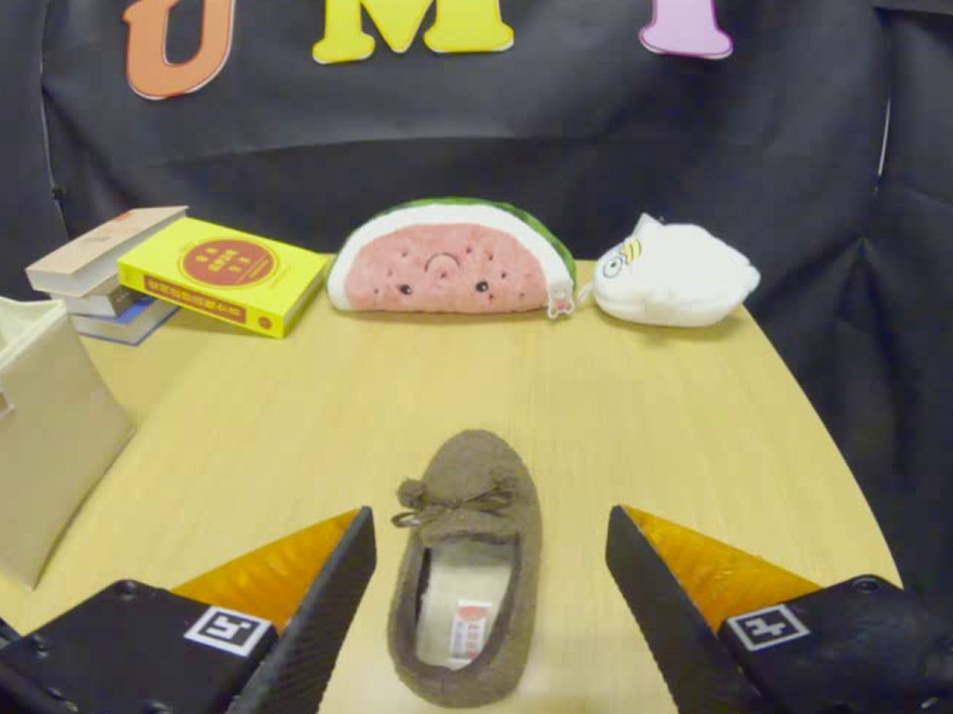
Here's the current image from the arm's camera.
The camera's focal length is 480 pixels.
The white soft toy seen at (671, 276) and the light wooden table seen at (667, 431): which of them is farther from the lens?
the white soft toy

Quick one: depth of the watermelon slice seen at (452, 263)?
21.2 in

Estimate how far from the lens the yellow book seen at (226, 273) is.
21.4 in

